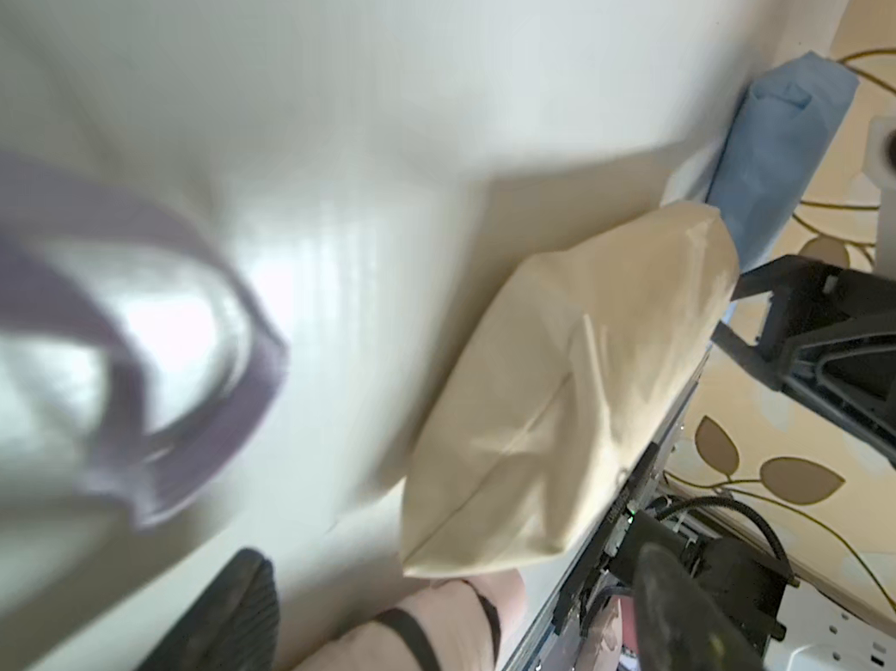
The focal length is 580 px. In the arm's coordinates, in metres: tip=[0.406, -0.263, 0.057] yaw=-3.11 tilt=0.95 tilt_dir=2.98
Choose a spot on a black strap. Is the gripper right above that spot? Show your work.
Black strap: at (391, 618)
Spot straight below the gripper: (311, 463)
Gap right in the image ≈ 0.005 m
Gap up in the image ≈ -0.056 m
Image right, in the arm's axes = (cos(yaw), sin(yaw)) = (cos(-3.11), sin(-3.11)) = (-1.000, -0.032)
Image up, in the arm's axes = (-sin(yaw), cos(yaw)) = (0.032, -1.000)
Move = gap right · image right + gap up · image up = 0.005 · (-1.000, -0.032) + (-0.056) · (0.032, -1.000) = (-0.007, 0.056) m
Target = tip + move = (0.406, -0.263) + (-0.007, 0.056) = (0.399, -0.207) m
Length of the move = √((-0.007)² + 0.056²) = 0.056 m
Lined up (within 0.02 m)? 0.056 ≥ 0.02, so no
